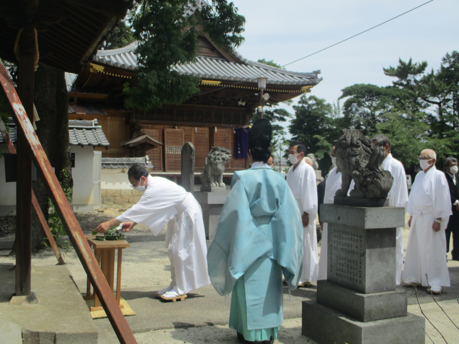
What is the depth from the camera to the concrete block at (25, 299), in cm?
290.8
